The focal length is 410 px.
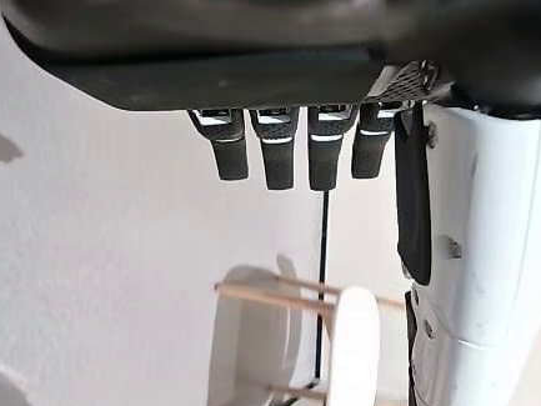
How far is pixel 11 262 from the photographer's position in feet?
2.177

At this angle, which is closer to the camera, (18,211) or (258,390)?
(18,211)

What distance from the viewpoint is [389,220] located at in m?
1.425

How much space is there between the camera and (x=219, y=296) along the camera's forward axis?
1.093 meters

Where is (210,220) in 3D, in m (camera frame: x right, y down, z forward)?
(-0.154, 0.046, 1.054)

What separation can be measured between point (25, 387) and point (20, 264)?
0.673ft

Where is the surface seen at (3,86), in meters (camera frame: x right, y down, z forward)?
(-0.403, -0.175, 0.647)

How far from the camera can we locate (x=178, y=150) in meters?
0.945

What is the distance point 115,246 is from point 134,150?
0.648ft

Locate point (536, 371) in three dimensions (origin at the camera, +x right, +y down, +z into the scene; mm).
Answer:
(914, 580, 1309)

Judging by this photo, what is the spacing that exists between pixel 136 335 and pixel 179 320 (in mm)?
119

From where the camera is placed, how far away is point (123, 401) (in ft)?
2.760

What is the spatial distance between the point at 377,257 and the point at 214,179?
735mm

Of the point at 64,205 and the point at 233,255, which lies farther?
the point at 233,255

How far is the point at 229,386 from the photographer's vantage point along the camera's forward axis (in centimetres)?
113.1

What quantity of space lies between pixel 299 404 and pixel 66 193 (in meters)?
1.027

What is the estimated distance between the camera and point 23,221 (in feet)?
2.214

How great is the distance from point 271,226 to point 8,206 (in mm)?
763

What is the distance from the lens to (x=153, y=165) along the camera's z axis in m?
0.887

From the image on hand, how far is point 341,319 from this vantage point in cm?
76.7
